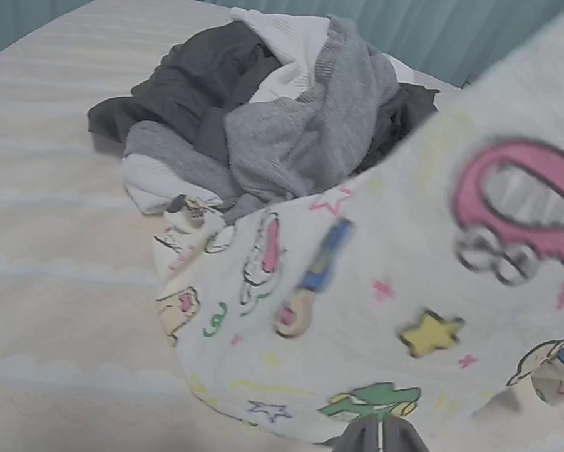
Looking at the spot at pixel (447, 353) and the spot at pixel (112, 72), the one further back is the spot at pixel (112, 72).
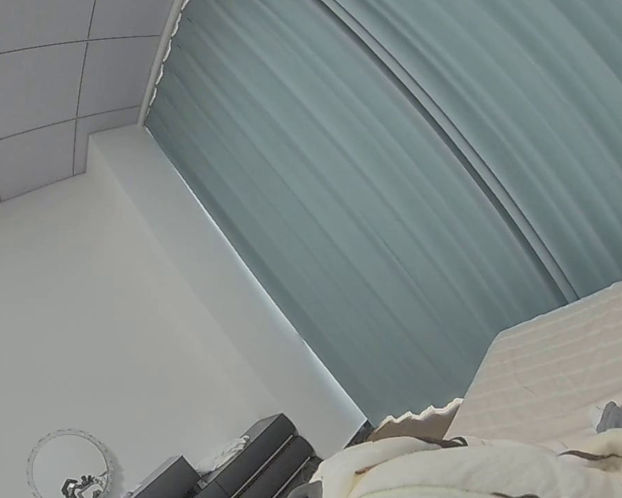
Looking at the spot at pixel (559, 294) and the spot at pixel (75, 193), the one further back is the spot at pixel (75, 193).
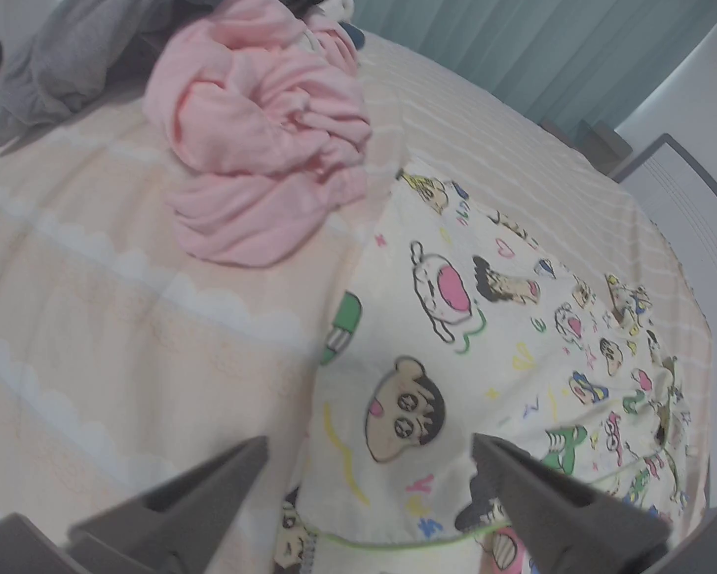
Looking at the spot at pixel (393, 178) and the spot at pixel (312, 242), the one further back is the spot at pixel (393, 178).
